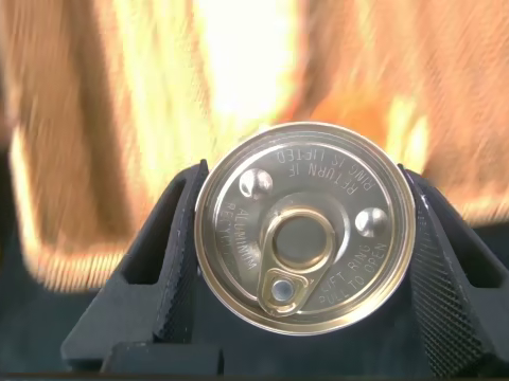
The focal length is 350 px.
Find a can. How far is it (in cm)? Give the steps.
Location: (304, 228)
Opposite edges: (304, 122), (304, 334)
Size in pixels = 334 - 122 = 212 px
Physical size ≈ 7.1 cm
Distance = focal length × physical size / size in pixels = 350 × 7.1 / 212 = 11.7 cm
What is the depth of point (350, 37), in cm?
25.1
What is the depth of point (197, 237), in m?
0.113
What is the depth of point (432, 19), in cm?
25.0
